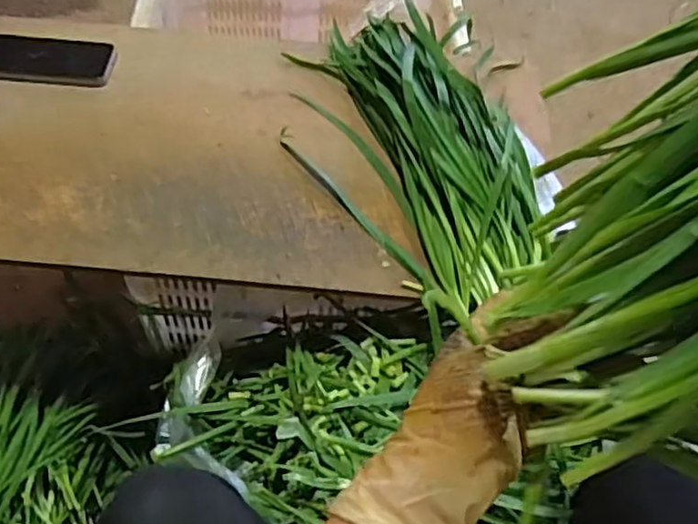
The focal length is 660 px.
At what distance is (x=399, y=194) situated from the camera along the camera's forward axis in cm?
75.1

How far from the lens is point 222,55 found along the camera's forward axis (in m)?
0.871

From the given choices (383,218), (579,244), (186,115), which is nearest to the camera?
(579,244)

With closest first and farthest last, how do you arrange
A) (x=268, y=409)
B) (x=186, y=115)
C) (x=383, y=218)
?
(x=268, y=409) < (x=383, y=218) < (x=186, y=115)

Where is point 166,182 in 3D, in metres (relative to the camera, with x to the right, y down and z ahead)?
(-0.202, -0.085, 0.726)

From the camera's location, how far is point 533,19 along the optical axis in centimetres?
164.5

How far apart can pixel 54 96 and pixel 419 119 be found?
43.4 centimetres

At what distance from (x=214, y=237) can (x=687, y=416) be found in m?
0.506

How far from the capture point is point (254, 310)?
74.3cm

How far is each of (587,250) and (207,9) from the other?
1.014m

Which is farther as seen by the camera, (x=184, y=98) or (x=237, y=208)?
(x=184, y=98)

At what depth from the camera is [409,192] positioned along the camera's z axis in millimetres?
741

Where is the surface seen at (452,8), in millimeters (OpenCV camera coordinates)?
(144, -359, 1019)

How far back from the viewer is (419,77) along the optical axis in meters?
0.803

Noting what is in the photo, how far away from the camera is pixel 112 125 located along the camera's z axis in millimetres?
778

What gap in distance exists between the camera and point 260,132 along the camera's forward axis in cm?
78.9

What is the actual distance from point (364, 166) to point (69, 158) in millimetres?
332

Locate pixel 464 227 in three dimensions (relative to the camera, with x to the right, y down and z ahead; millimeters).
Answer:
(114, -31, 690)

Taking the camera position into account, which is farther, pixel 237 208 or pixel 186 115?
pixel 186 115

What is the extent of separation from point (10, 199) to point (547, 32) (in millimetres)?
1305

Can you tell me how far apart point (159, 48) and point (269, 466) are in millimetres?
566

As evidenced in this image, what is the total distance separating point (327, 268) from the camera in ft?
2.227

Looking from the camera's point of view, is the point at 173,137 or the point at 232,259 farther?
the point at 173,137
